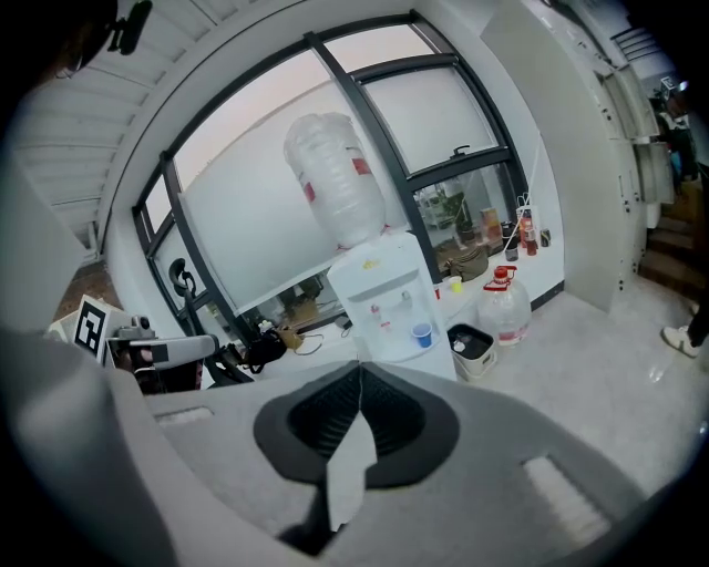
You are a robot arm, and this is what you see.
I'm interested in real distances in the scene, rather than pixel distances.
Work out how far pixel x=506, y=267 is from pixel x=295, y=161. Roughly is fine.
102 centimeters

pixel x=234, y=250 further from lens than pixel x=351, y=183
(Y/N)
Y

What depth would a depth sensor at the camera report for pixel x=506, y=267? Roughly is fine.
66 centimeters

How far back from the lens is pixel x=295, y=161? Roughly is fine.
47 centimeters

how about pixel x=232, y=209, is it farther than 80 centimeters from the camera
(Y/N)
Y

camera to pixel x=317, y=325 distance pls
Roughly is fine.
127 centimeters

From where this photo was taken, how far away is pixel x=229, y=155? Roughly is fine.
94 centimeters

